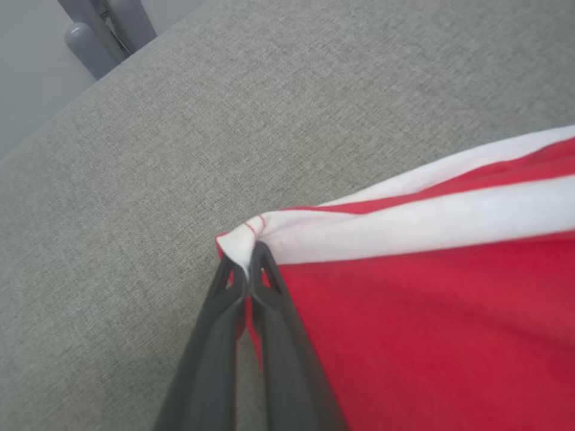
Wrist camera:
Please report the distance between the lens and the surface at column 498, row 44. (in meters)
0.176 meters.
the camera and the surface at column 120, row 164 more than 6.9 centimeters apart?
Yes.
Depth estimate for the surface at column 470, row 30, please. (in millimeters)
179 millimeters.
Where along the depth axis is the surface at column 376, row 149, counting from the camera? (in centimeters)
15.3 centimeters.
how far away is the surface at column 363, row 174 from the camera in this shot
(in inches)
5.8 inches.
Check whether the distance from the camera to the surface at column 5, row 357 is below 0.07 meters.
No.
